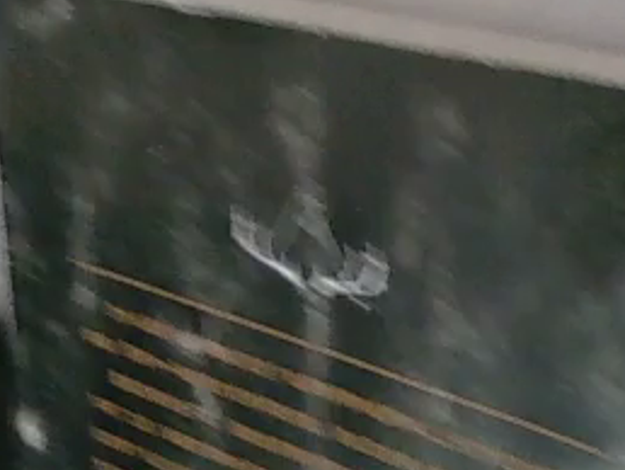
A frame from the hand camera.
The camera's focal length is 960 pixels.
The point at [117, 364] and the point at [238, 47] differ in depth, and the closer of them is the point at [238, 47].
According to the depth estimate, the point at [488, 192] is 12.7 centimetres from the camera.
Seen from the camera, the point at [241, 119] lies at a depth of 15.1 centimetres.
